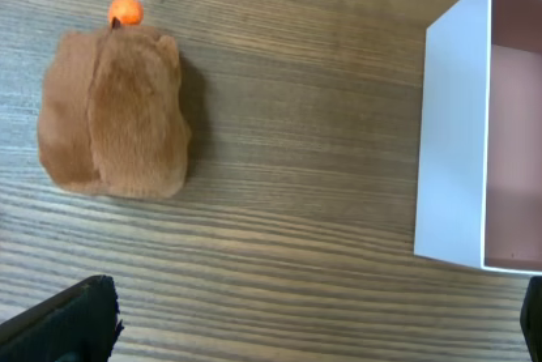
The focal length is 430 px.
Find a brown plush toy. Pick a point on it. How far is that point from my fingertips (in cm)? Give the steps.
Where the fingertips would meet: at (318, 297), depth: about 9.5 cm
Brown plush toy: at (114, 131), depth: about 21.9 cm
Ahead = object depth - fingertip depth = 21.9 - 9.5 = 12.4 cm
Right of the fingertips: about -10.7 cm
Down from the fingertips: about -4.2 cm
Distance = sqrt(ahead^2 + right^2 + down^2) = sqrt(12.4^2 + (-10.7)^2 + (-4.2)^2) = 16.9 cm
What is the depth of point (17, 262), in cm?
27.3
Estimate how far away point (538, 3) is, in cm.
30.5
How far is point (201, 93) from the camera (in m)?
0.316
